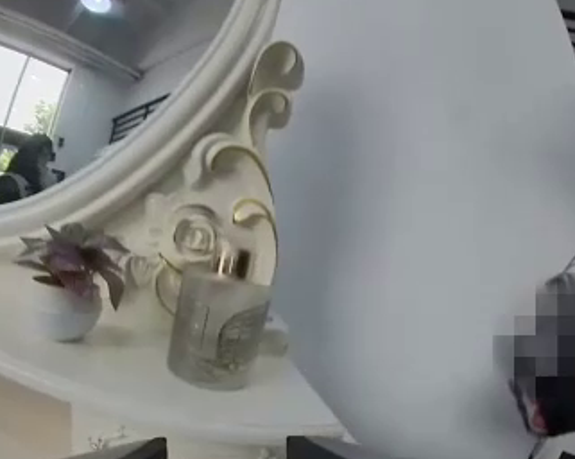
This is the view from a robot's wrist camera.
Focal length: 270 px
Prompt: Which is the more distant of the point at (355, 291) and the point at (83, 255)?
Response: The point at (355, 291)

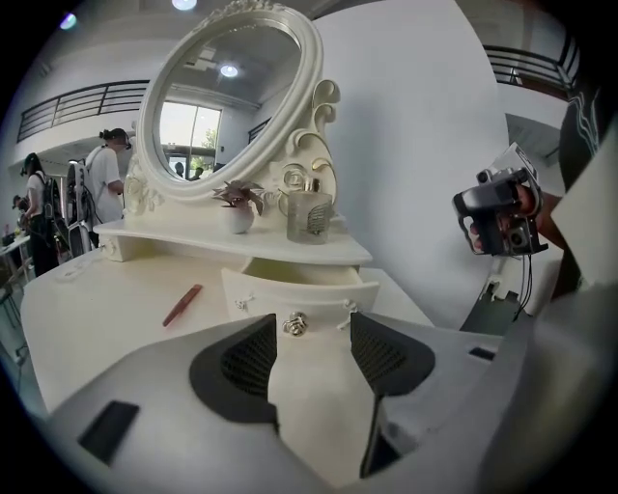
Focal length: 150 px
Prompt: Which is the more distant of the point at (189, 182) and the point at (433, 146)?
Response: The point at (433, 146)

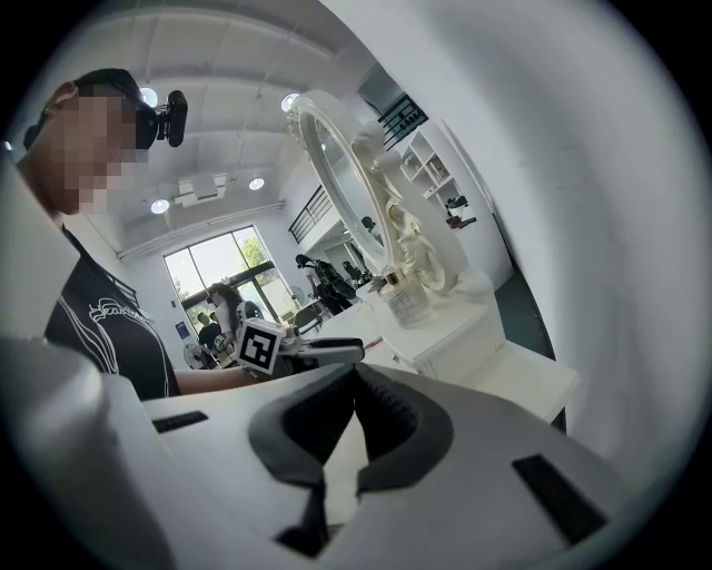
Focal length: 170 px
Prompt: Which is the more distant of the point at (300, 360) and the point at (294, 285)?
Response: The point at (294, 285)

